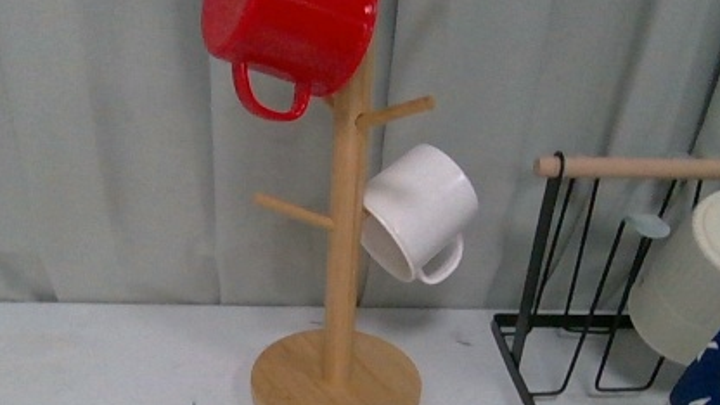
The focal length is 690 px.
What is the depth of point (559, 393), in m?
0.516
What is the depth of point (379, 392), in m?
0.500
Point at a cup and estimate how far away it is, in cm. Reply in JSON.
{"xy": [288, 6], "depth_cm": 32.8}
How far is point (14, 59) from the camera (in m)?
0.461
